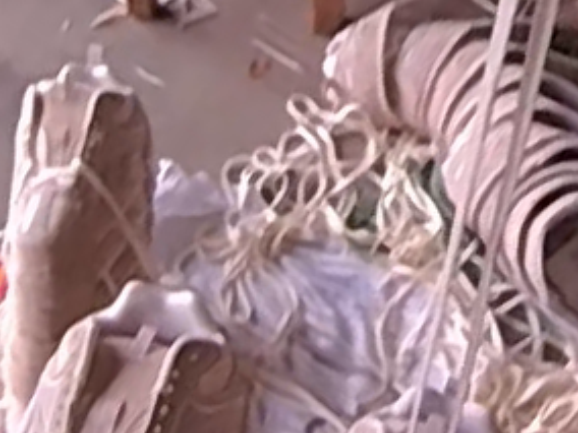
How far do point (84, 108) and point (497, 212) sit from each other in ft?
1.677

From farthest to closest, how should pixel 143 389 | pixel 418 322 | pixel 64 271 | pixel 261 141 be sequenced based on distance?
pixel 261 141 > pixel 418 322 > pixel 64 271 > pixel 143 389

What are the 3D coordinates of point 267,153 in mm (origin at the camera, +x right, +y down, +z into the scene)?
(-29, -83, 1579)

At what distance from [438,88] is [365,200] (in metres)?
0.180

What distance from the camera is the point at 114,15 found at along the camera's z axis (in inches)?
69.14

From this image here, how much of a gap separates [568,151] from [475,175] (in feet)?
0.388

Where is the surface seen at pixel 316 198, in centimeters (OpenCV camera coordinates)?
(3.5, -2.3, 153.2)

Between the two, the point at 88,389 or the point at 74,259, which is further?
the point at 74,259

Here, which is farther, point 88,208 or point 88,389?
point 88,208

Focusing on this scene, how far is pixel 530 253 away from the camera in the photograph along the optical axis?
4.563 feet

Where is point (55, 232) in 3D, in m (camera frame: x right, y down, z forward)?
(-0.231, 0.016, 1.164)

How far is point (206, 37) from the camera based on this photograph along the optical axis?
174.6 centimetres

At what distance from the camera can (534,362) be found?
135.5 cm

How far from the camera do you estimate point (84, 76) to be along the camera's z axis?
125.4 cm

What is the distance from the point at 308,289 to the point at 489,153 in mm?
274

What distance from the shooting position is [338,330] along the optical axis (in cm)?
139.2

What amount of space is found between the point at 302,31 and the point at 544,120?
0.445 metres

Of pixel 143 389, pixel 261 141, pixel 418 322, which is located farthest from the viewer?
pixel 261 141

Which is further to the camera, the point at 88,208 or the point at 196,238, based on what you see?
the point at 196,238

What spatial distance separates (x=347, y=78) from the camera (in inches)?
63.26

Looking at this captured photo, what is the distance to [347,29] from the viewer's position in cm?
163.8

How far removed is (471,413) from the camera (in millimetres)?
776

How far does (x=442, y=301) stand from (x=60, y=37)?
0.699 meters
